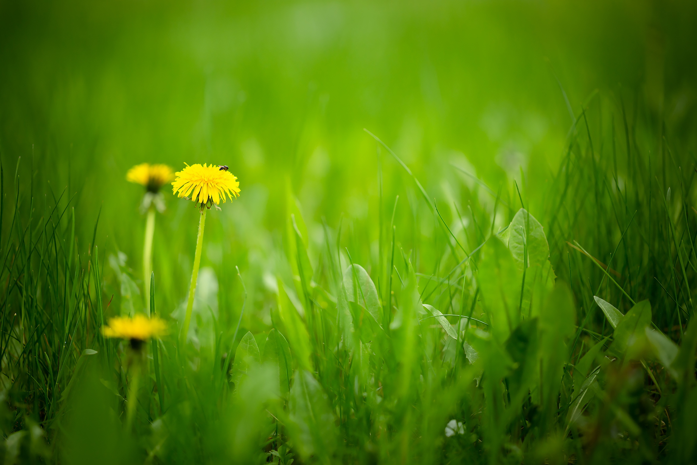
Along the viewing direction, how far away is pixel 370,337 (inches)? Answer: The camera is separated from pixel 370,337 by 10.3 in.
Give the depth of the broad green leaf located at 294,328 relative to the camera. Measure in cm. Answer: The distance between the lens and the broad green leaf located at 294,328 is 26.8 cm.
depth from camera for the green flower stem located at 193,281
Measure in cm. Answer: The estimated depth of the green flower stem located at 193,281 from the camera is 25.0 cm.
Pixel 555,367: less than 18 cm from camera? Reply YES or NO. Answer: NO
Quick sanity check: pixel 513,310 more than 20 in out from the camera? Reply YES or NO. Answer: NO
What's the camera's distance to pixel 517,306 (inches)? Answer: Pixel 517,306 lies at roughly 10.1 in from the camera.
